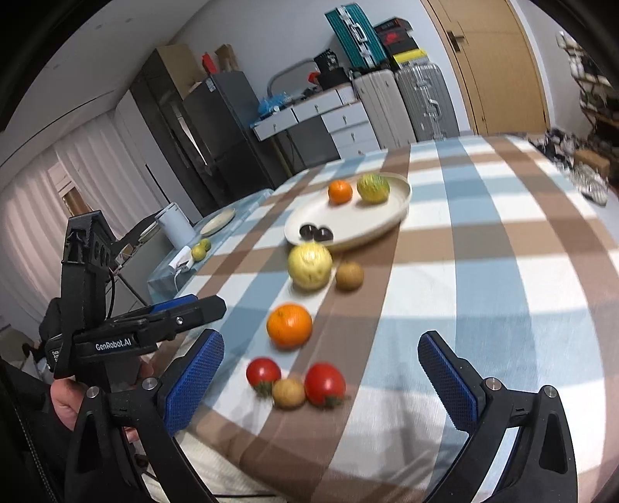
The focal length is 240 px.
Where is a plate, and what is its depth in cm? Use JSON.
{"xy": [355, 222], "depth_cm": 33.7}
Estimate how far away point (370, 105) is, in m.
1.466
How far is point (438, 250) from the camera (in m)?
0.229
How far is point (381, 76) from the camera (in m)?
1.261
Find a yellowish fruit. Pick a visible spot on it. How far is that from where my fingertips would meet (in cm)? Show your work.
Where the fingertips would meet: at (322, 333), depth ≈ 12.9 cm
Yellowish fruit: at (310, 260), depth ≈ 23.9 cm
Ahead = object depth - fingertip depth = 23.9 - 12.9 = 11.0 cm
Right of the fingertips ≈ -1.1 cm
Down from the fingertips ≈ -4.3 cm
Total distance = √(ahead² + right² + down²) = √(11.0² + (-1.1)² + (-4.3)²) = 11.9 cm
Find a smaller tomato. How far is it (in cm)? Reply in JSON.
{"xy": [263, 372], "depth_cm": 17.1}
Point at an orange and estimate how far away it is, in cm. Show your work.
Position in the image: (289, 324)
Edge pixels: (269, 335), (310, 315)
Size in pixels = √((310 - 269)² + (335 - 315)²) = 46 px
True size ≈ 4.0 cm
Depth = focal length × true size / size in pixels = 240 × 4.0 / 46 = 20.9 cm
